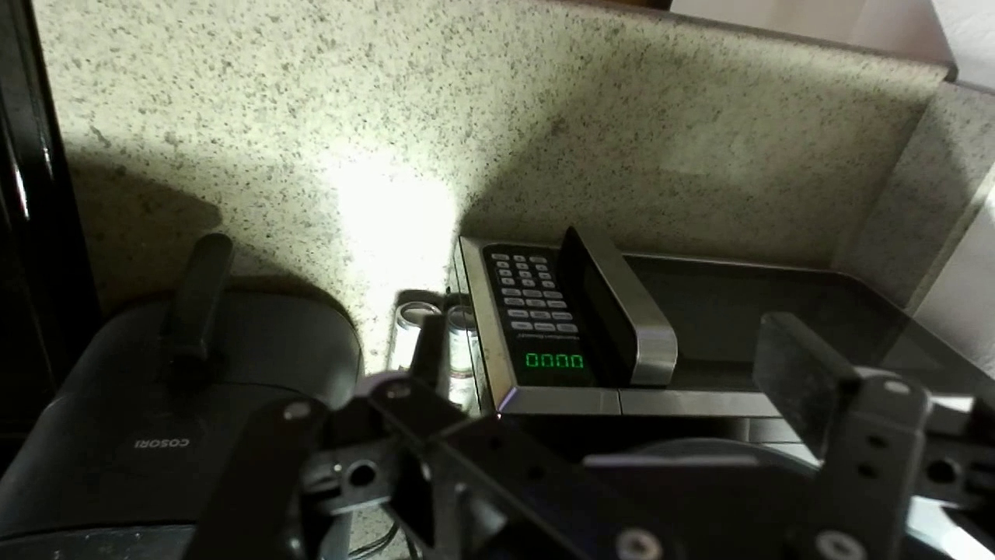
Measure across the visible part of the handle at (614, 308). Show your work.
Physical span ≈ 5.6 cm
Endpoints: (587, 327), (645, 288)
Apparent span = sqrt((645 - 587)^2 + (327 - 288)^2) = 70 px
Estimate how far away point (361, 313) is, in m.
0.649
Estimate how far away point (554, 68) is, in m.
0.542
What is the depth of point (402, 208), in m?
0.591
